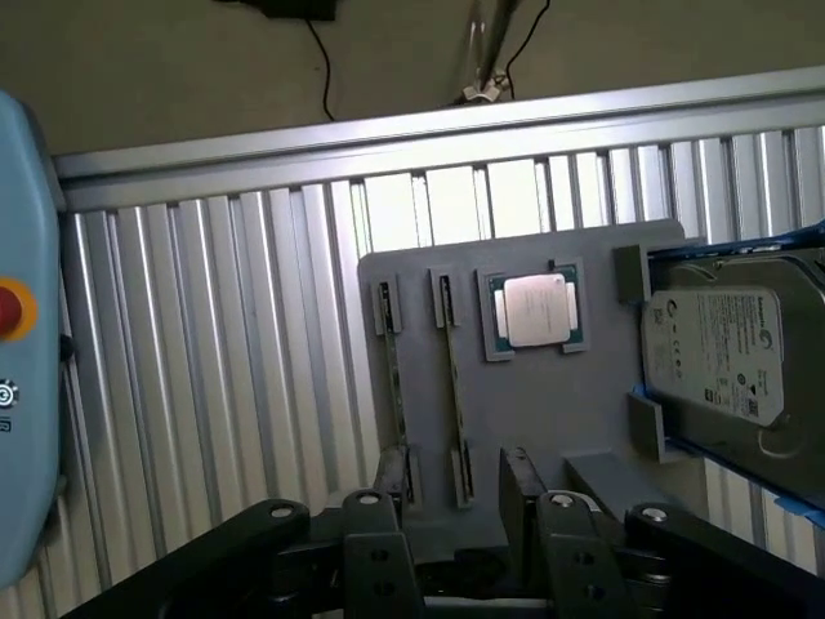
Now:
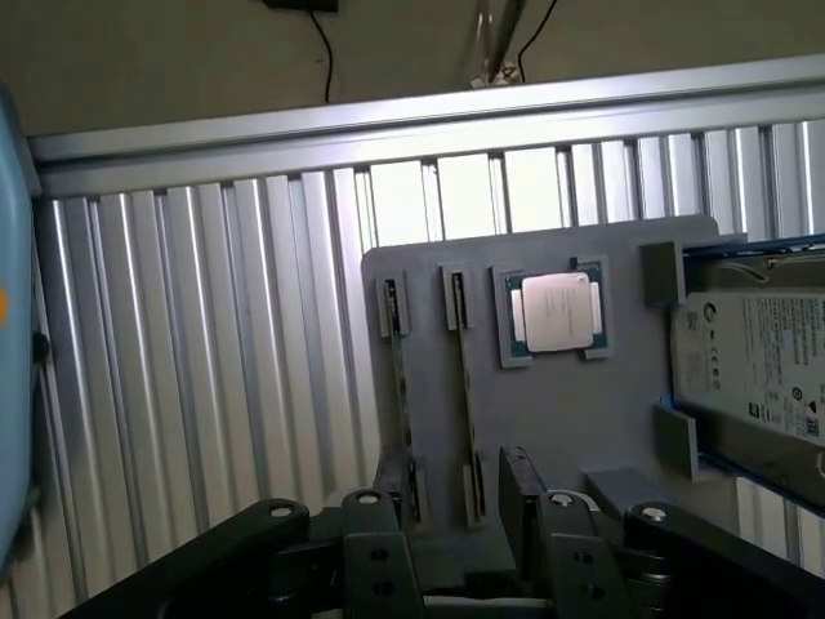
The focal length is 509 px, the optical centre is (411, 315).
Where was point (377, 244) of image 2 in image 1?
[371, 249]
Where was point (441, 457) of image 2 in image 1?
[433, 444]
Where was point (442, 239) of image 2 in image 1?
[431, 244]
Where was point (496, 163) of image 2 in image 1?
[481, 173]
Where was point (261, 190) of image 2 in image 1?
[264, 201]
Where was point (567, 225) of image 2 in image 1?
[546, 230]
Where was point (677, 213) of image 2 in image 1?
[647, 218]
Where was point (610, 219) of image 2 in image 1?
[585, 225]
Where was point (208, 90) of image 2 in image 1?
[209, 99]
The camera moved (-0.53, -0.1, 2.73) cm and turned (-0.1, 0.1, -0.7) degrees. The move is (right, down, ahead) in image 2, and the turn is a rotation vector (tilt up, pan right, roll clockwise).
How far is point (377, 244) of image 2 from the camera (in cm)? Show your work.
Same point in image 1: (371, 249)
Lens distortion: small
Corrected for the turn = (371, 249) rotated by (0.1, -0.1, 0.7) degrees = (371, 248)
Disparity in x = 371 − 377 = -6 px, too small to triangulate
Estimated depth ≈ 30.1 cm
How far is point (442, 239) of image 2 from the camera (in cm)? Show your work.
Same point in image 1: (431, 244)
Lens distortion: small
Corrected for the turn = (431, 244) rotated by (0.1, -0.1, 0.7) degrees = (431, 243)
Disparity in x = 431 − 442 = -11 px
Pixels from centre = 431 − 411 = 20 px
Depth = (focal length × move right − pixels from centre × move ahead) ÷ disparity = (509 × (-0.53) − 20 × 2.73) ÷ (-11) = (-269.77 − 54.6) ÷ (-11) = -324.37 ÷ (-11) = 29.5 cm
